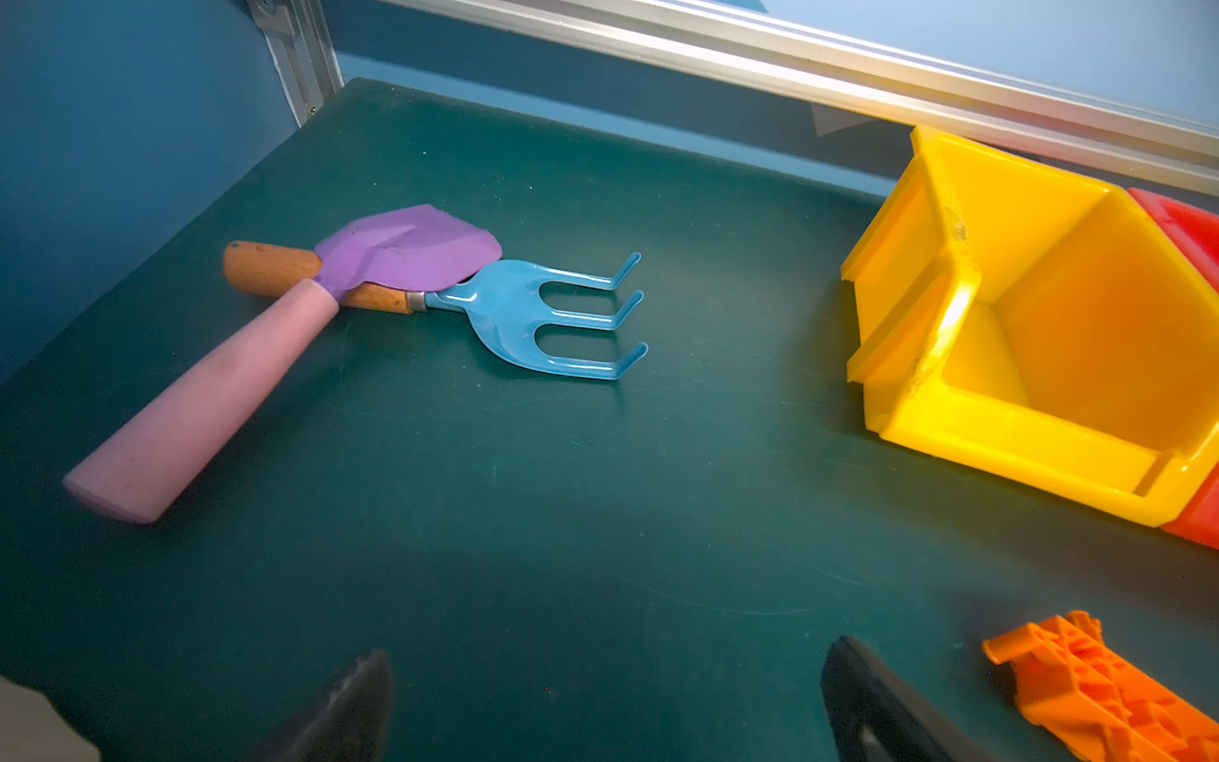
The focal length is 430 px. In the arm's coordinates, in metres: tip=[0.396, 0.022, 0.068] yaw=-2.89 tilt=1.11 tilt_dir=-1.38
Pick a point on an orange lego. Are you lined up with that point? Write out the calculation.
Orange lego: at (1098, 712)
Going straight down, the gripper lands at: (575, 688)
Gap right in the image ≈ 0.169 m
Gap up in the image ≈ -0.007 m
Image right, in the arm's axes = (cos(yaw), sin(yaw)) = (cos(-2.89), sin(-2.89)) = (-0.969, -0.249)
Image up, in the arm's axes = (-sin(yaw), cos(yaw)) = (0.249, -0.969)
Move = gap right × image right + gap up × image up = 0.169 × (-0.969, -0.249) + (-0.007) × (0.249, -0.969) = (-0.166, -0.035) m
Goal = tip + move = (0.396, 0.022) + (-0.166, -0.035) = (0.230, -0.013) m
Distance to move = √((-0.166)² + (-0.035)²) = 0.170 m
Lined up (within 0.02 m)? 0.170 ≥ 0.02, so no
